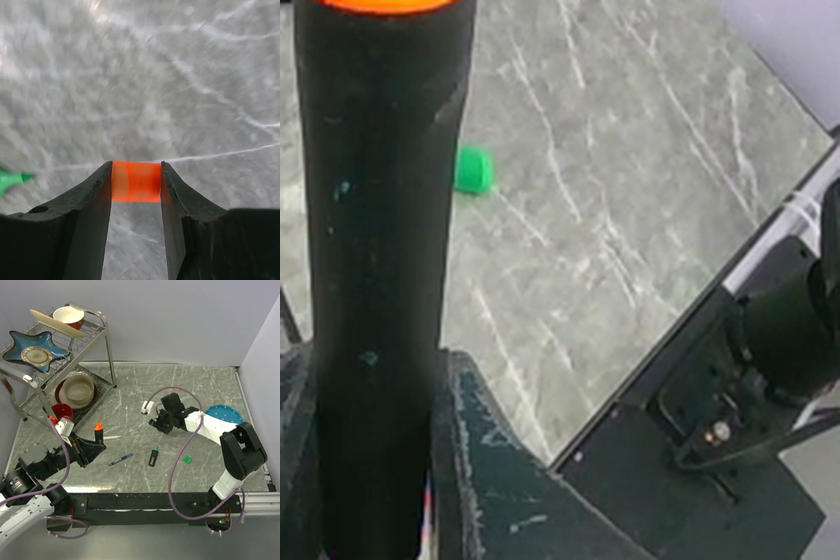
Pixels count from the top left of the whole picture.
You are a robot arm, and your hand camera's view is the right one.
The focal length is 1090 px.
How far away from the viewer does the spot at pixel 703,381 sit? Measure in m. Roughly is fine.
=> 0.59 metres
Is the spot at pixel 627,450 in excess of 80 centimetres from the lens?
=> no
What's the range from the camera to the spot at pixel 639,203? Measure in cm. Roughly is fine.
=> 65 centimetres
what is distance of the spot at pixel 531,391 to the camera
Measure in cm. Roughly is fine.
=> 53 centimetres
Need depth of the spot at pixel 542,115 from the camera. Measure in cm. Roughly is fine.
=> 64 centimetres
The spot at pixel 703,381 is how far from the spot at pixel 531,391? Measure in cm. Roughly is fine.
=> 11 centimetres
